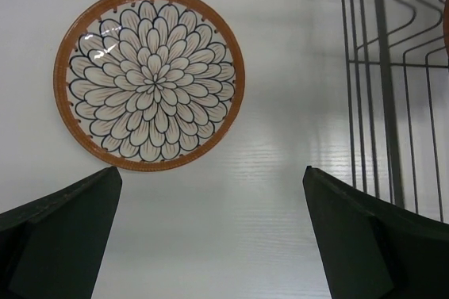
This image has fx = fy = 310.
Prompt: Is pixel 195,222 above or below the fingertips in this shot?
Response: Pixel 195,222 appears below the fingertips in the shot.

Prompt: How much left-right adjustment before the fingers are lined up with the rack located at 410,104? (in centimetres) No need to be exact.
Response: My estimate is 24 cm right.

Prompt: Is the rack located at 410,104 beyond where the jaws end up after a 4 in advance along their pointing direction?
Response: Yes

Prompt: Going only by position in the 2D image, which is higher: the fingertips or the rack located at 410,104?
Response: The rack located at 410,104 is higher in the 2D image.

